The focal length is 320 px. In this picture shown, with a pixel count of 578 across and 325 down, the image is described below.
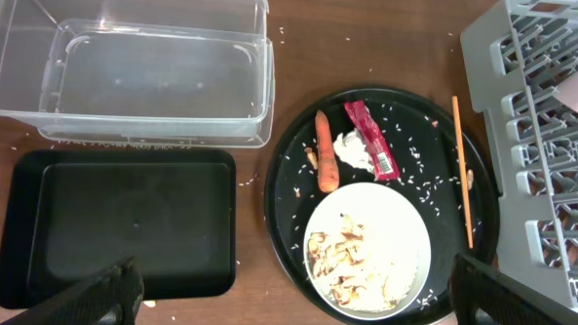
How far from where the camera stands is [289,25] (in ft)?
1.76

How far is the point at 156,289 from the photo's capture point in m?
0.42

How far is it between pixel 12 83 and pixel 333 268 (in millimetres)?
478

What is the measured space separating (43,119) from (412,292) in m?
0.52

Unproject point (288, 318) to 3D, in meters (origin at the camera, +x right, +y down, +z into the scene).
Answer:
(-0.001, 0.212, 0.431)

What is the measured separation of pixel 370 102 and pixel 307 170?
0.515 feet

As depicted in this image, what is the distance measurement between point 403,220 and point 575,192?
270 millimetres

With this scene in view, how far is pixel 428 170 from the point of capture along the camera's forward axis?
501 mm

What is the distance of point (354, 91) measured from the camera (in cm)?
49.7

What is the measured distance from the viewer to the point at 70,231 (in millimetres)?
422

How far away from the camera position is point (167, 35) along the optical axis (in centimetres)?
49.8

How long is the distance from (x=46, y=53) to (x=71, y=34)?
0.05 m

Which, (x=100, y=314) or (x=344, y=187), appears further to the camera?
(x=344, y=187)

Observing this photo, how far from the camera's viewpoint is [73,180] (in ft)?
1.43

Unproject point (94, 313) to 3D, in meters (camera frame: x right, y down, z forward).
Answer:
(-0.046, 0.035, 0.075)

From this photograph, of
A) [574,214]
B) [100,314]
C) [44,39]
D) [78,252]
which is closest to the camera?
[100,314]

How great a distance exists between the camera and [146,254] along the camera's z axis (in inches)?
16.80

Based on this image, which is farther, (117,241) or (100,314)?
(117,241)

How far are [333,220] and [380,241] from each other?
0.245 feet

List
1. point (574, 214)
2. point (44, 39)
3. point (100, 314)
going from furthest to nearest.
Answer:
point (574, 214) → point (44, 39) → point (100, 314)

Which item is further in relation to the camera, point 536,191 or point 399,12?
point 399,12

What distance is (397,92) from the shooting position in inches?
19.93

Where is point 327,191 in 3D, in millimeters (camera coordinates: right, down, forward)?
(56, 42, 455)
